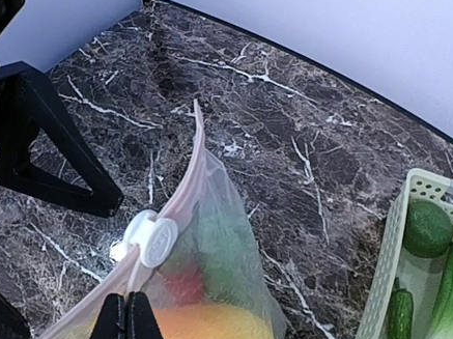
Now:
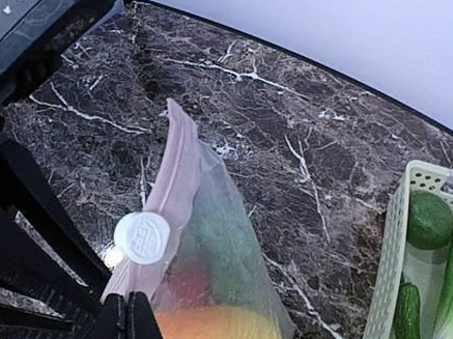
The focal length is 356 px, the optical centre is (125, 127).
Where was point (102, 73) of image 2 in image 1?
[118, 68]
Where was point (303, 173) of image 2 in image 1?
[307, 175]
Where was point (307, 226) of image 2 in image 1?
[307, 227]
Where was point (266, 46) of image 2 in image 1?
[279, 49]
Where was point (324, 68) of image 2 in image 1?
[335, 74]
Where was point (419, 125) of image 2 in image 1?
[425, 135]
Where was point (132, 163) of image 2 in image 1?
[142, 156]
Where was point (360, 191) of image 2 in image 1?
[362, 196]
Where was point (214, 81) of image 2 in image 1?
[226, 81]
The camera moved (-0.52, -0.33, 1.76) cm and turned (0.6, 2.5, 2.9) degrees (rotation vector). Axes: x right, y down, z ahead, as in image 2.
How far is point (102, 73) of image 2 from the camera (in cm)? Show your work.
In image 1: (118, 68)
Lens distortion: small
Without the rotation = (118, 68) rotated by (-0.6, -2.5, -2.9) degrees = (100, 73)
Shift in x = 100 - 102 = -2 px, too small to triangulate
Estimated depth: about 64.5 cm
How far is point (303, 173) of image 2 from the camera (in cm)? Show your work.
In image 1: (307, 175)
Lens distortion: too large to triangulate
Estimated depth: about 43.5 cm
